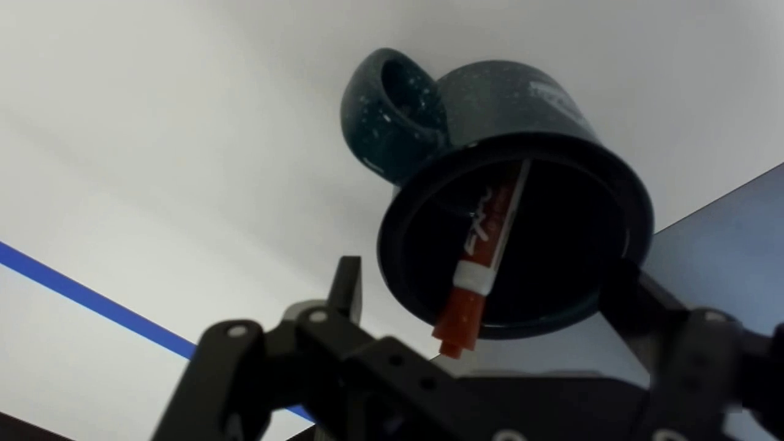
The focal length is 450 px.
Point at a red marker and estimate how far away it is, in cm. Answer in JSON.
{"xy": [483, 251], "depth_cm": 19.6}
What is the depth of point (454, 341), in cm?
19.0
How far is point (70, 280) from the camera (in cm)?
33.7
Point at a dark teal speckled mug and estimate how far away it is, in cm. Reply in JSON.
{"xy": [508, 105], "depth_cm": 17.4}
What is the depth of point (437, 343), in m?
0.365
